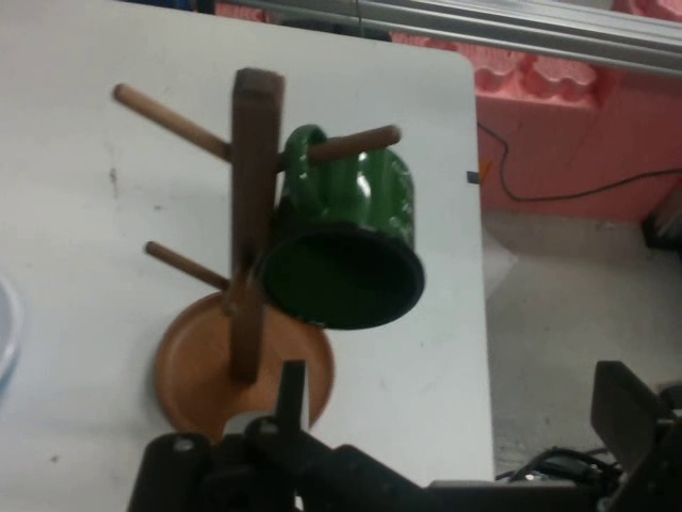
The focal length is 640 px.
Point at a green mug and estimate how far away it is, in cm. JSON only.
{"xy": [339, 267], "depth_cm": 38.8}
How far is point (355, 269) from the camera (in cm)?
38.5
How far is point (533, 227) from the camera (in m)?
1.408
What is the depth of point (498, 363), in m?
1.218
